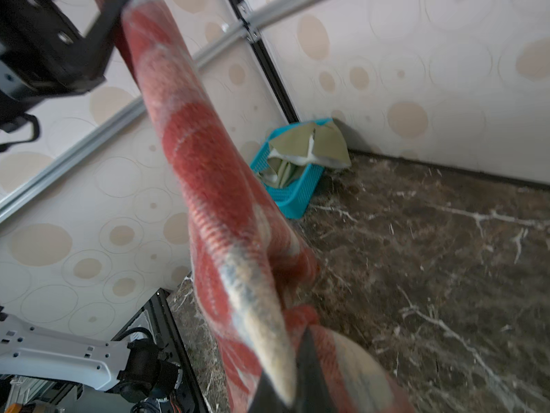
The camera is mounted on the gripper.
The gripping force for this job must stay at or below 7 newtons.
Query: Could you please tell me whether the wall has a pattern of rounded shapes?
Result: Yes, the wall is patterned with circles and ovals.
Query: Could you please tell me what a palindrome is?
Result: A palindrome is a word or phrase that reads the same forwards and backwards.
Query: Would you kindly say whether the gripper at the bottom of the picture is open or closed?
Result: Closed on the fabric
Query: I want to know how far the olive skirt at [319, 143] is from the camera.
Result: 63.3 cm
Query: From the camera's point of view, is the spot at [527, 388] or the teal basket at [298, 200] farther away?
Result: the teal basket at [298, 200]
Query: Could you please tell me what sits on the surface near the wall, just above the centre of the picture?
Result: A teal basket holding olive cloth
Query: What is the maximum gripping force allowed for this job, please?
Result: 7 newtons
